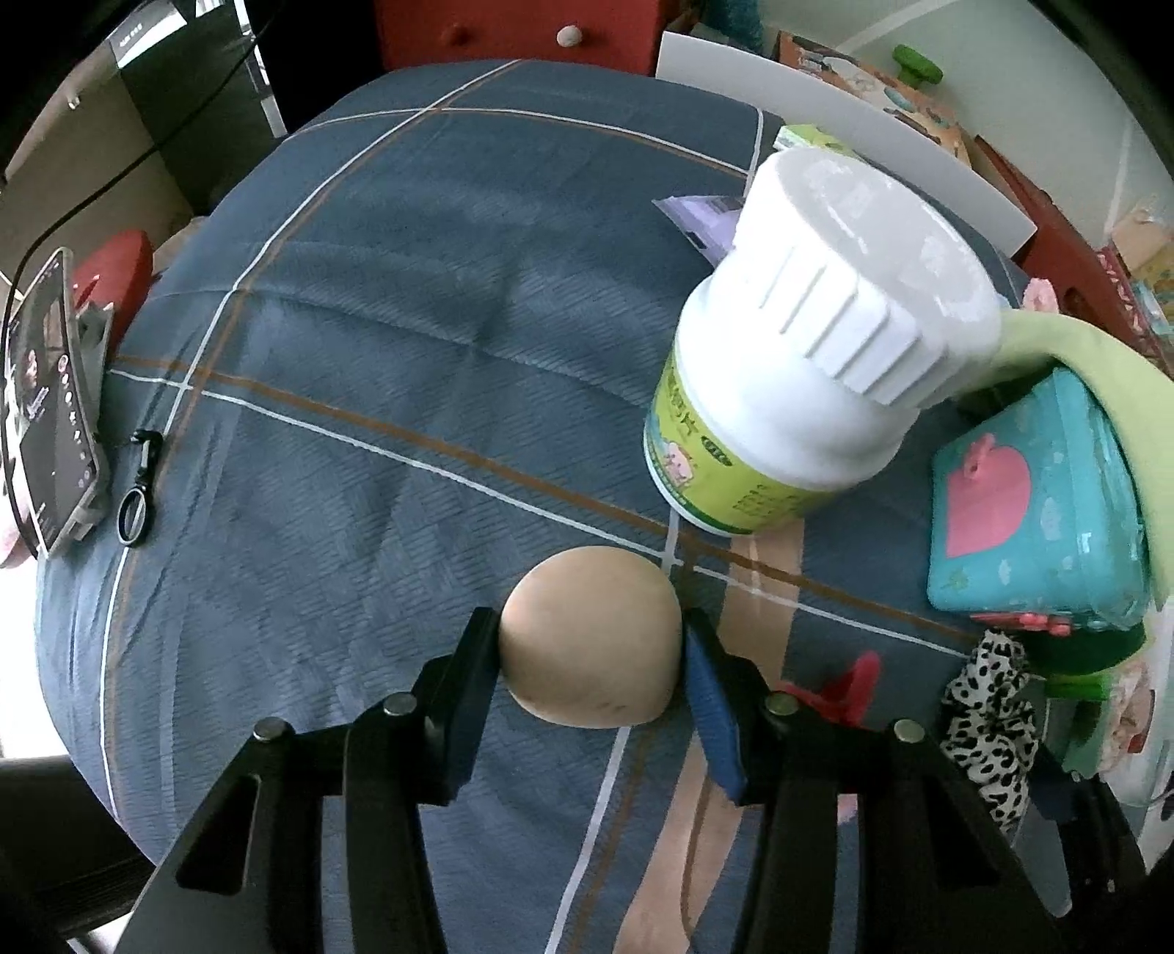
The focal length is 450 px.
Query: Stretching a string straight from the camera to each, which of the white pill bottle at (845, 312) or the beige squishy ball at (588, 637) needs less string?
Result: the white pill bottle
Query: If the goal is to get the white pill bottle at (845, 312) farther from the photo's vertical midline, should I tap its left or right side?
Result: left
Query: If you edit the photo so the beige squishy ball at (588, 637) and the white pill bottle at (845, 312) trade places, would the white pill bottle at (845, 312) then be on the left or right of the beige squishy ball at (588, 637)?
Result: left
